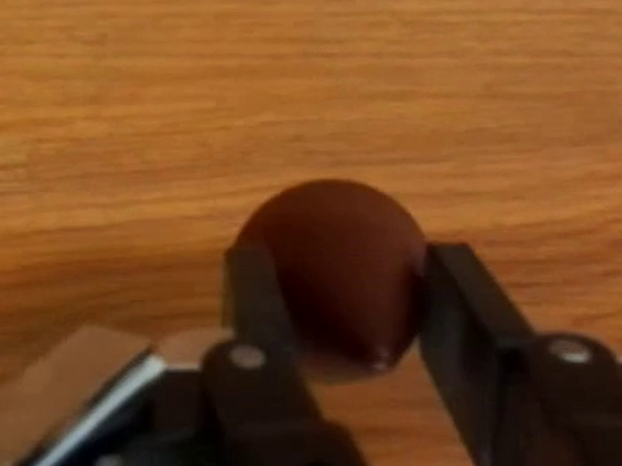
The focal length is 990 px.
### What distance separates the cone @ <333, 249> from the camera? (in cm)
17.3cm.

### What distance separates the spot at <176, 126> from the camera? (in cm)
25.9cm.

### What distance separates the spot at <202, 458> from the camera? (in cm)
11.9cm.

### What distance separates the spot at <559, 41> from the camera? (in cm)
26.8cm.

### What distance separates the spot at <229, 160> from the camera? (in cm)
26.4cm.

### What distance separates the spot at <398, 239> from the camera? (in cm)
17.7cm.

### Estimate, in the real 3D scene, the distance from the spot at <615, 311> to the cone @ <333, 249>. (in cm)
14.5cm.

